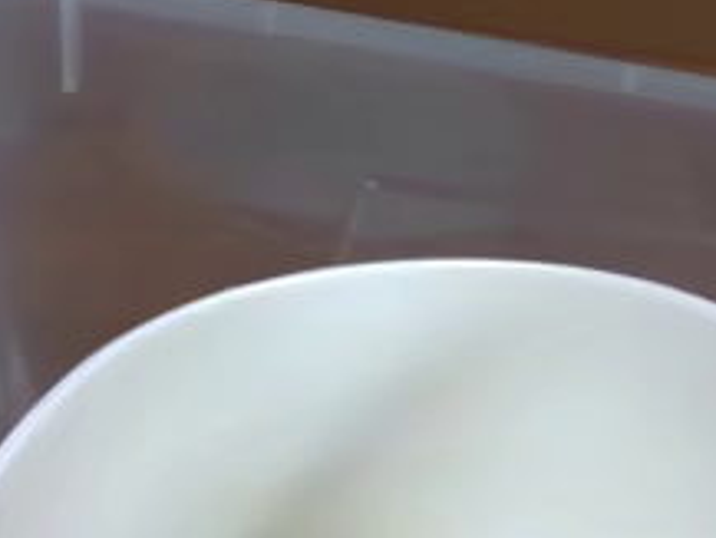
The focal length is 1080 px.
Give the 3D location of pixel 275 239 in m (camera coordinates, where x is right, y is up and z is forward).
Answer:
(-0.019, 0.007, 0.266)

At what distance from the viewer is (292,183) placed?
0.839ft

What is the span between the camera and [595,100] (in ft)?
0.77

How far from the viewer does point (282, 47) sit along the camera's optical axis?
23.3 cm

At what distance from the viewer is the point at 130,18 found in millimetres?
231

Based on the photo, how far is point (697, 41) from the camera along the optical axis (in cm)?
47.6

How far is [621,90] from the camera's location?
23.4 centimetres

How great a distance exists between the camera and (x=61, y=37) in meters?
0.23

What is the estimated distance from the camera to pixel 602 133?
0.24 meters

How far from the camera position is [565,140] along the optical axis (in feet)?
0.80
